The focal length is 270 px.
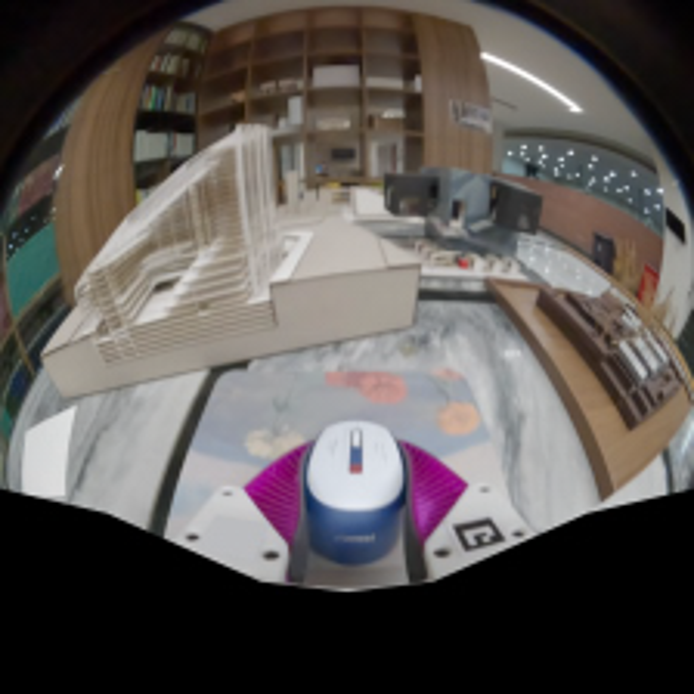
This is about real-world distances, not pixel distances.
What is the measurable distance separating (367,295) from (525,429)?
0.712 feet

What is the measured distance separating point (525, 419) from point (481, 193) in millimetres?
442

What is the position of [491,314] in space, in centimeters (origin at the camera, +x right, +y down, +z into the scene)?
(22.2, -4.9, 37.6)

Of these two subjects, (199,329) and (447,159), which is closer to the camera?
(199,329)

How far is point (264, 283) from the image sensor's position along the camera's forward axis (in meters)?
0.274

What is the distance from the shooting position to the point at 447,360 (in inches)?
11.43

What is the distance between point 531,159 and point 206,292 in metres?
7.414

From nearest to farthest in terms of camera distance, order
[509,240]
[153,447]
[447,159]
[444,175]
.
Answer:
[153,447] < [444,175] < [509,240] < [447,159]

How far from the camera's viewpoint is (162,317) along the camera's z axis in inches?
9.11

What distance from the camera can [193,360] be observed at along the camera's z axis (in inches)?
10.63

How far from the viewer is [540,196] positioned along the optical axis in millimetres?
352

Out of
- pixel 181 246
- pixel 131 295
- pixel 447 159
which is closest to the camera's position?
pixel 131 295

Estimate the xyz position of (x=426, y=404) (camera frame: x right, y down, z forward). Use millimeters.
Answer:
(73, 54, 241)

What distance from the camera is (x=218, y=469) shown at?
184 mm

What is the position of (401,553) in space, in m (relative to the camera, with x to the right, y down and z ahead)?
(0.035, 0.134, 0.134)

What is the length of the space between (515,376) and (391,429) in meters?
0.165

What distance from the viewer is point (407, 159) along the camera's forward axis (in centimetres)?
237.3

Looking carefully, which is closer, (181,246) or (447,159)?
(181,246)

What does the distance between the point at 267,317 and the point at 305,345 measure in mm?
56

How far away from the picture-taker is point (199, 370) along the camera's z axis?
27.9cm

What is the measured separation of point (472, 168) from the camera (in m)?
1.940

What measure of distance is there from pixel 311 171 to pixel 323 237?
2.191m

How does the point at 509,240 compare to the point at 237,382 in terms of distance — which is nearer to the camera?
the point at 237,382
